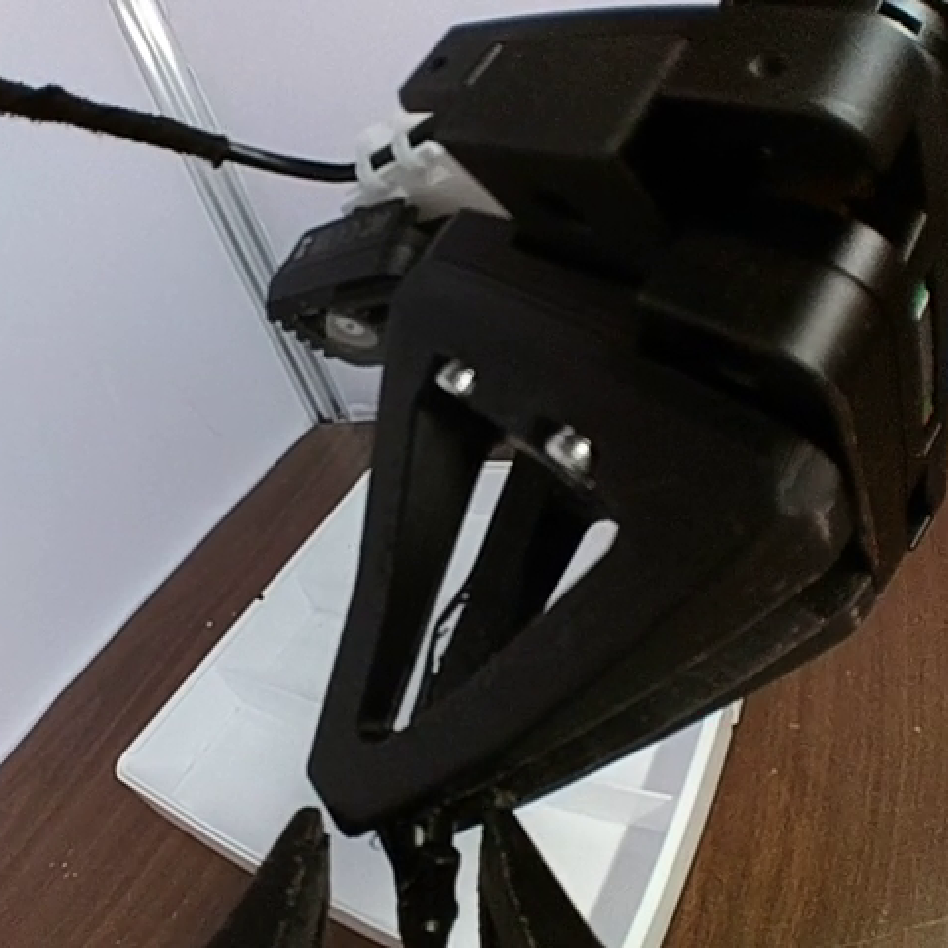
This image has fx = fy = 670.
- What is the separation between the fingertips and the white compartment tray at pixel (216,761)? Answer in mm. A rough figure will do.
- About 283 mm
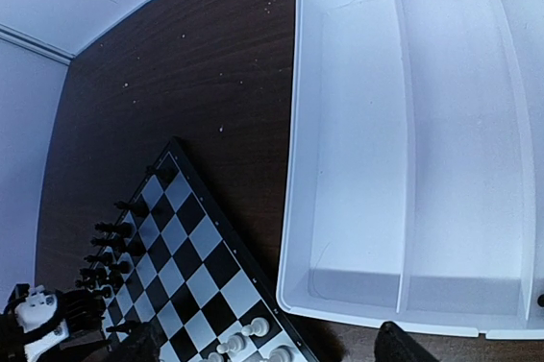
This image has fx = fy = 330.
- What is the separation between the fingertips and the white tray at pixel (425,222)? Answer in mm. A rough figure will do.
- About 156 mm
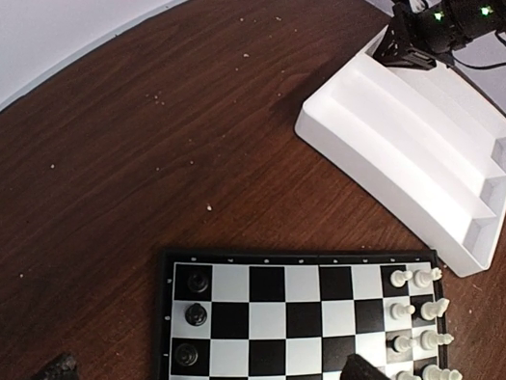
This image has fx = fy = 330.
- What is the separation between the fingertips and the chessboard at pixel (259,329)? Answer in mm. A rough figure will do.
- About 174 mm
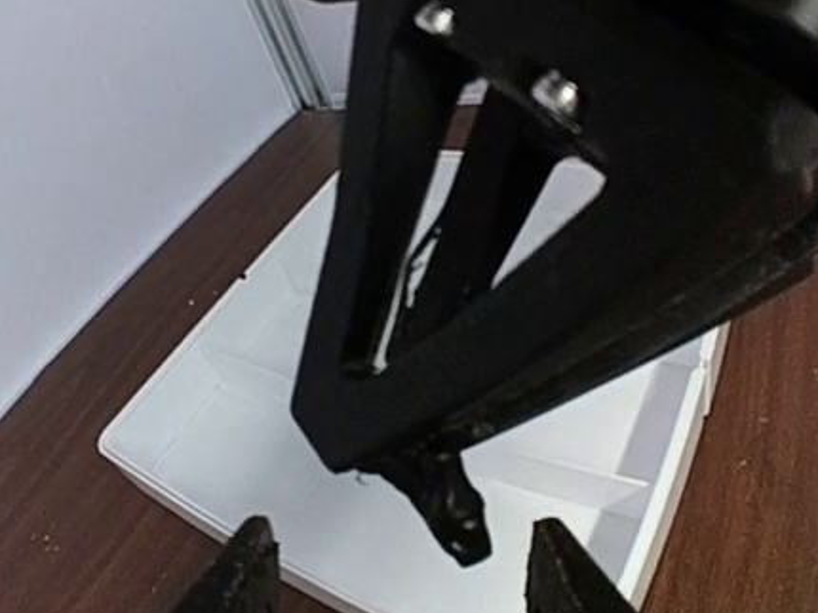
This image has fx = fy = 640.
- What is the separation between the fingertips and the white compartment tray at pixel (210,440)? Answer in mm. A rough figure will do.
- About 271 mm
